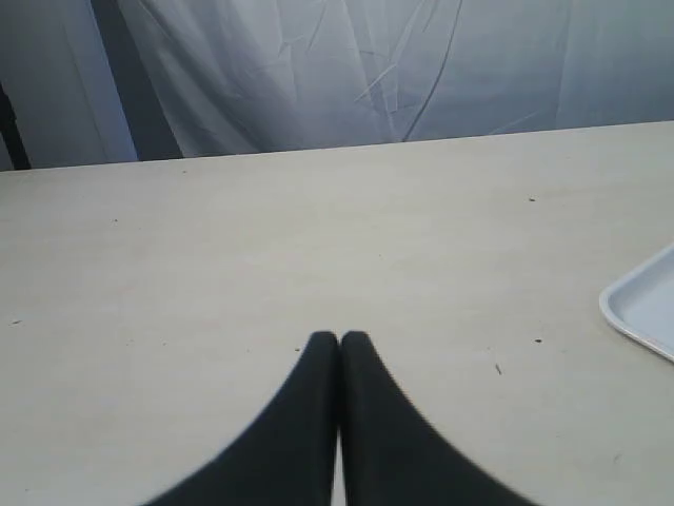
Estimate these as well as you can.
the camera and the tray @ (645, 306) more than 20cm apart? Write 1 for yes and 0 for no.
1

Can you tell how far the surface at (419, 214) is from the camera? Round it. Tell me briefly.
The camera sees the surface at (419, 214) at a depth of 53cm.

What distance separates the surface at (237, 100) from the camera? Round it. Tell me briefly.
The distance from the camera to the surface at (237, 100) is 86cm.

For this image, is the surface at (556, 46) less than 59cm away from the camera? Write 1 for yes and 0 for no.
0

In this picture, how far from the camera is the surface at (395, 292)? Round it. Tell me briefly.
The surface at (395, 292) sits 42cm from the camera.

